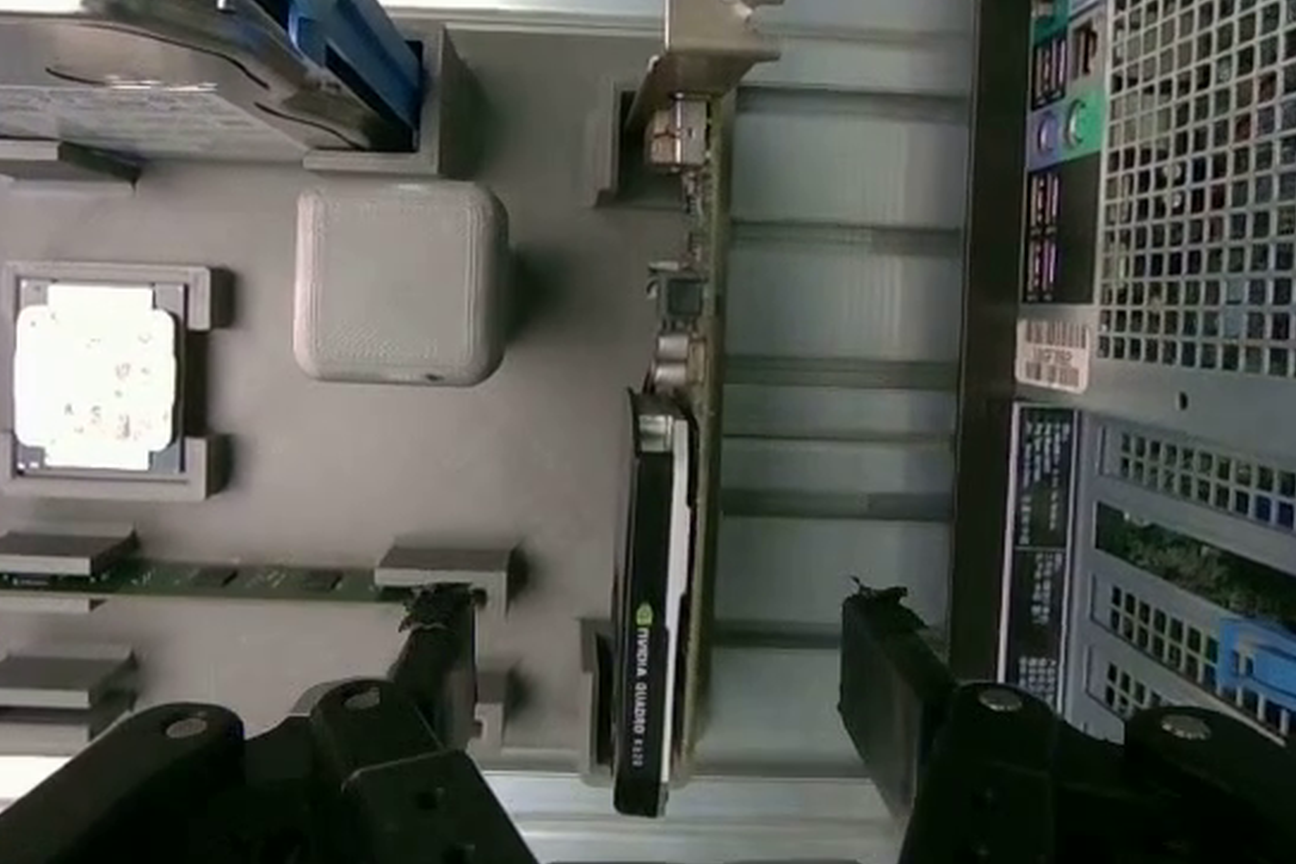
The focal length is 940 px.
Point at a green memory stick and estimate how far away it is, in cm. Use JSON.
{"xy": [206, 578], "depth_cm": 25.7}
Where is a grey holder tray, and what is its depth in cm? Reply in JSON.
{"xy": [540, 466], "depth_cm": 27.2}
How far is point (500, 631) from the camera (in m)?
0.273
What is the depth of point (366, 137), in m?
0.221
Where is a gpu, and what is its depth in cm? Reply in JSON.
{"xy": [679, 466], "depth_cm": 19.6}
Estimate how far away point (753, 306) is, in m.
0.276
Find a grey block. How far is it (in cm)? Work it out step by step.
Position in the image: (399, 280)
Edge pixels: (294, 278), (502, 284)
Span in the image = sqrt((502 - 294)**2 + (284 - 278)**2) = 208 px
Actual span ~ 2.9 cm
Distance = focal length * actual span / span in the image = 940 * 2.9 / 208 = 13.1 cm
